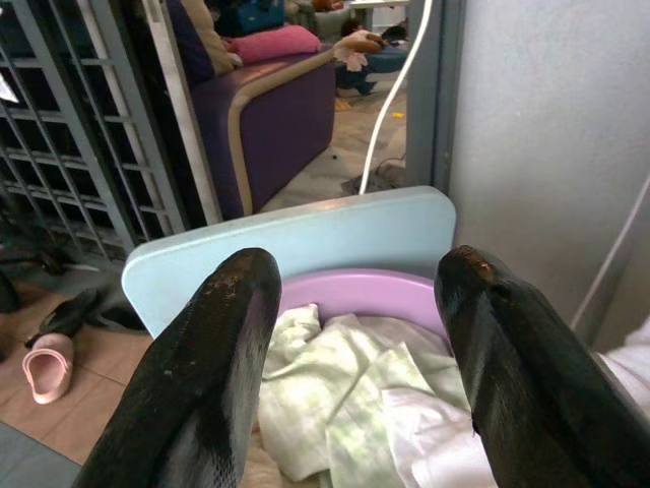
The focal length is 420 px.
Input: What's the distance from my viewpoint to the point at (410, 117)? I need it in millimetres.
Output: Roughly 720 millimetres.
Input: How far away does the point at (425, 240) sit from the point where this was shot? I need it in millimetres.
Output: Maybe 476 millimetres.
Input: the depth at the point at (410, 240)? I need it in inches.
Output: Depth: 18.6 inches.
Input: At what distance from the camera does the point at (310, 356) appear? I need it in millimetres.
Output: Approximately 383 millimetres.
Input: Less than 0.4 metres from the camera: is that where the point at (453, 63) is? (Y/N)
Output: N
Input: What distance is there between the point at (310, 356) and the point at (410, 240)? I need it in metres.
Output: Best guess: 0.179 metres.
